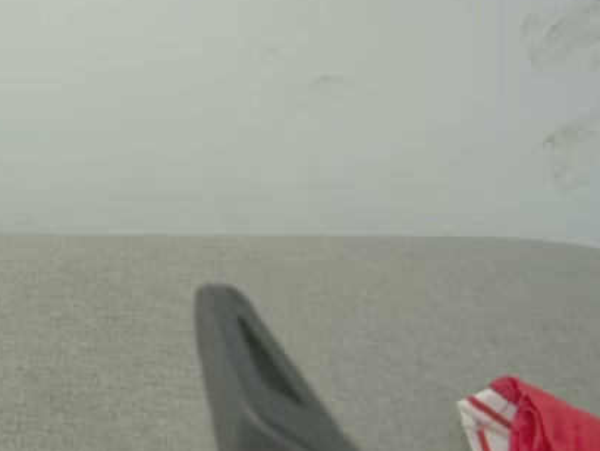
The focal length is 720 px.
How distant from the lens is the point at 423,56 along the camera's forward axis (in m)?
0.67

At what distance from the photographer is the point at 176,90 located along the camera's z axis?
64.3 cm

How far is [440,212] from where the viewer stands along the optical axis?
0.74 metres

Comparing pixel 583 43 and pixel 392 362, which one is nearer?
pixel 392 362

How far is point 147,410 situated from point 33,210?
0.39 metres

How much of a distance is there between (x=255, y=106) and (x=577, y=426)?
0.40 meters

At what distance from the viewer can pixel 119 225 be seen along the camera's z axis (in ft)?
2.25

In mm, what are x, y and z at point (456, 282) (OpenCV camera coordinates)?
(91, 36, 496)

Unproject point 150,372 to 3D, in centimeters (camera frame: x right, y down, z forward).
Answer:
(-7.3, 7.5, 36.4)

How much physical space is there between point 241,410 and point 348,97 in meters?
0.60

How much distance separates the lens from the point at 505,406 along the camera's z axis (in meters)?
0.35

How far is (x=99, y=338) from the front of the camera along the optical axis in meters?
0.38

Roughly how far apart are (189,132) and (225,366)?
58.4 cm

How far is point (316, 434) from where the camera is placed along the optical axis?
3.27 inches

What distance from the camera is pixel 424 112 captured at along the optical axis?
0.69 metres

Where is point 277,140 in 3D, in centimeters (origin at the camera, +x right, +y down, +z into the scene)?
(-2.1, -7.7, 67.9)

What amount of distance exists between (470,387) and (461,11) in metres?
0.37

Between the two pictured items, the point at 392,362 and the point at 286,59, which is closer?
the point at 392,362

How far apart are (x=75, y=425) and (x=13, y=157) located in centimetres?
38.9

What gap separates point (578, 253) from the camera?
22.64 inches
